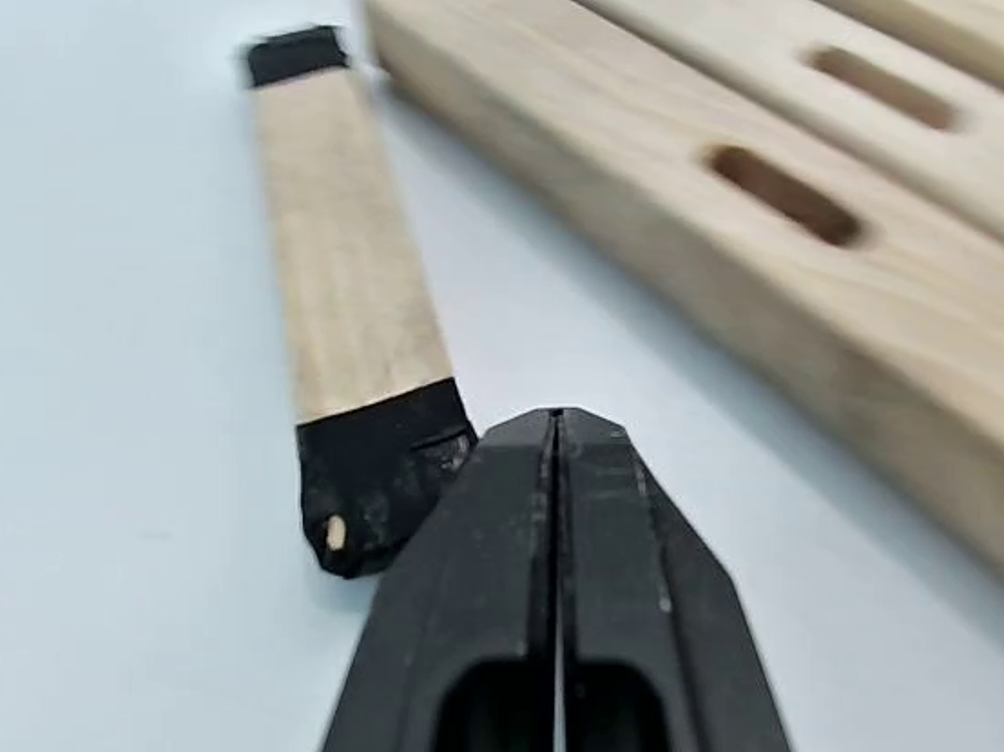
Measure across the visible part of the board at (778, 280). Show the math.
True span: about 4.1 cm
Endpoints: (727, 346), (869, 167)
Span in the image = sqrt((869 - 727)^2 + (346 - 167)^2) = 228 px
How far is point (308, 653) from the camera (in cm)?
8.5
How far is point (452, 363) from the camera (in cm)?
10.7
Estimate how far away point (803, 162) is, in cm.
10.4
